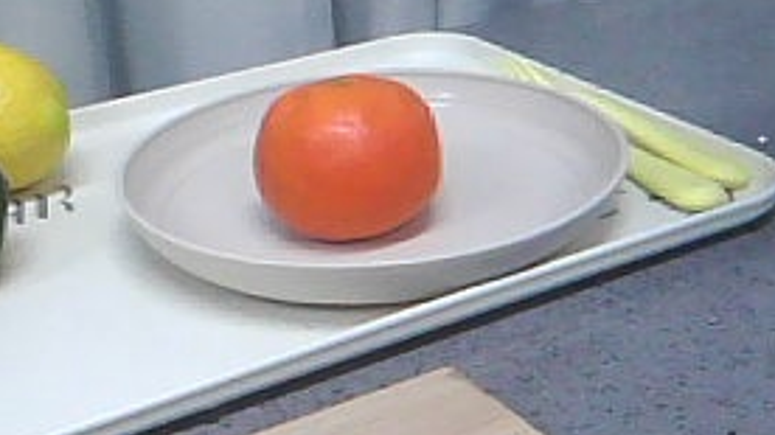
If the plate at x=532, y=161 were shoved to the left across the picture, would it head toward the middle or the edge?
the middle
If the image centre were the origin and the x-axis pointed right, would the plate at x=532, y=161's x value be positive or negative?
positive
